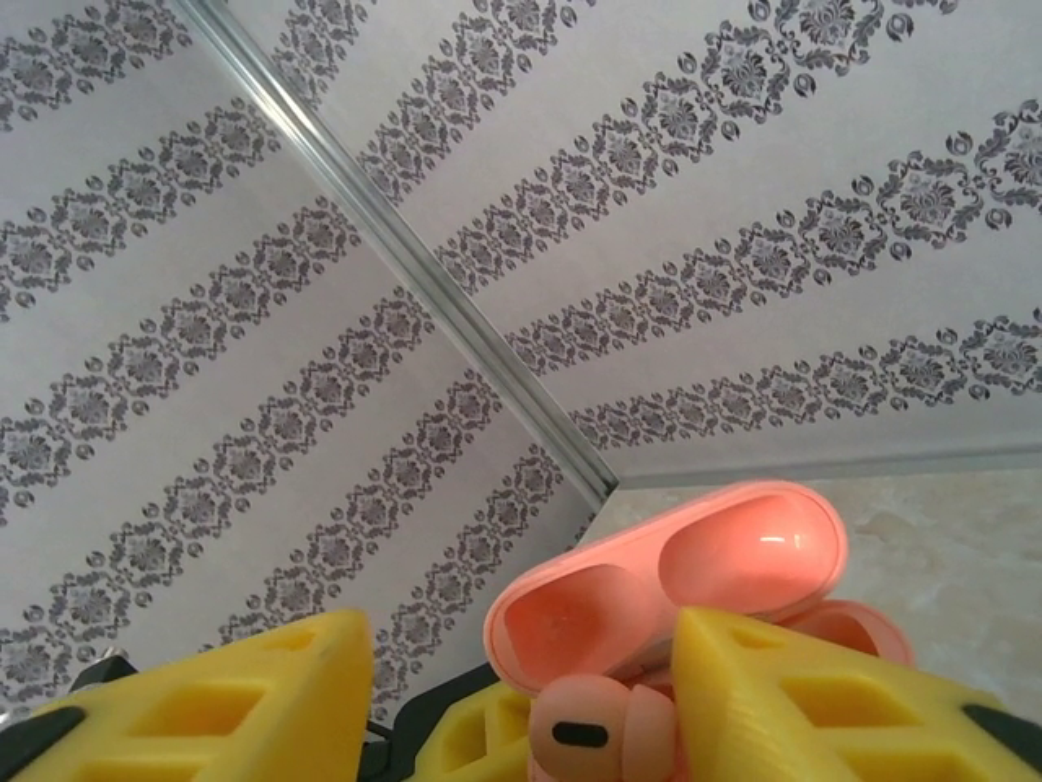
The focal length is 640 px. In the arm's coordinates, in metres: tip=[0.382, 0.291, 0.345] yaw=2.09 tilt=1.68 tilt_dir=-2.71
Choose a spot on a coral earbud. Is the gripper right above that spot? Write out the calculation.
Coral earbud: at (595, 729)
Where the gripper would land: (572, 688)
Error right in the picture ≈ 0.001 m
Error up in the picture ≈ -0.006 m
Picture right, in the arm's axes = (cos(yaw), sin(yaw)) = (cos(2.09), sin(2.09)) = (-0.496, 0.868)
Picture up, in the arm's axes = (-sin(yaw), cos(yaw)) = (-0.868, -0.496)
Move = error right × picture right + error up × picture up = 0.001 × (-0.496, 0.868) + (-0.006) × (-0.868, -0.496) = (0.005, 0.004) m
New position = tip + move = (0.382, 0.291) + (0.005, 0.004) = (0.387, 0.295) m
Length of the move = √(0.005² + 0.004²) = 0.006 m
Lined up (within 0.02 m)? 0.006 < 0.02, so yes
